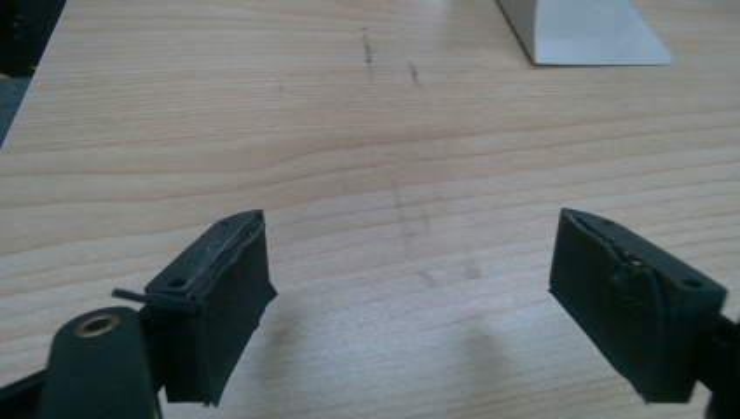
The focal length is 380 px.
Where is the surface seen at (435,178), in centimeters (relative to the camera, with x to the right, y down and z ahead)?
(2.6, -1.2, 15.2)

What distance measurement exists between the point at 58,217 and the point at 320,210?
0.092 metres

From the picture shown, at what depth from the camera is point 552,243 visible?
14.1 cm

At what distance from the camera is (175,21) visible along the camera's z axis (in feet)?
0.632

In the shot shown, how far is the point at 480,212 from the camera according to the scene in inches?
5.74

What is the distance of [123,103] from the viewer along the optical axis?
0.162 m

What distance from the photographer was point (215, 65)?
0.584 ft

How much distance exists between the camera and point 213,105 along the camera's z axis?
0.541 ft

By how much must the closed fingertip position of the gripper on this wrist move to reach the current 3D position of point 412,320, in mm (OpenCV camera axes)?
(4, 28, 9)

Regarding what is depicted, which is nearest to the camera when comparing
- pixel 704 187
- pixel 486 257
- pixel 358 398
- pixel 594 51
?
pixel 358 398

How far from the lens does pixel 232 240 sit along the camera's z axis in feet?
0.251

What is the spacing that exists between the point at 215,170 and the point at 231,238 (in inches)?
3.18

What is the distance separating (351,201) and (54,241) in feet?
0.337

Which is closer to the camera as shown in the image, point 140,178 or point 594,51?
point 140,178

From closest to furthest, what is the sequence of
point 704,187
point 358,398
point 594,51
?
point 358,398 → point 704,187 → point 594,51

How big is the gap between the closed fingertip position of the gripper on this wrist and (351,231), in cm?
2.9

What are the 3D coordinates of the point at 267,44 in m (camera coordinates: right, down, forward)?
(-0.051, -0.082, 0.188)

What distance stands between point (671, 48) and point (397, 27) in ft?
0.505

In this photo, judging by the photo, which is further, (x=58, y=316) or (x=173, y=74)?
(x=173, y=74)

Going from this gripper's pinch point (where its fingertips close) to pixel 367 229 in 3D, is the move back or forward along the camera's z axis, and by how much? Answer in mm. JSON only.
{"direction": "forward", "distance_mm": 25}

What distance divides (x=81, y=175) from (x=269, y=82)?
8.4 cm

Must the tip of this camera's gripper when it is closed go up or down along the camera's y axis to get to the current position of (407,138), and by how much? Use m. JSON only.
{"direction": "up", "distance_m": 0.038}

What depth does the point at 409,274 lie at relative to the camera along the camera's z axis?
0.430 feet

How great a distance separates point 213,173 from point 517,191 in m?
0.120

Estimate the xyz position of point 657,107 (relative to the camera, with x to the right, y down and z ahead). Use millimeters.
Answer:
(140, -50, 183)

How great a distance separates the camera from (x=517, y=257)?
13.7 centimetres
